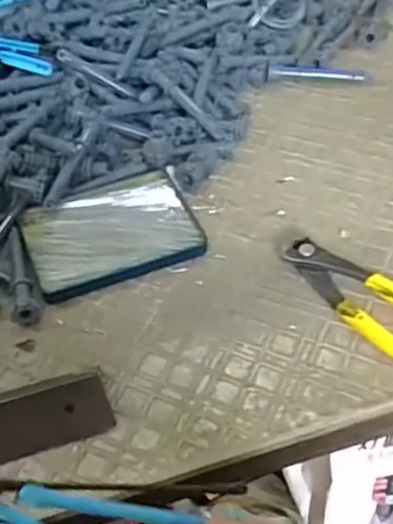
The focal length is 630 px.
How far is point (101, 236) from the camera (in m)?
0.48
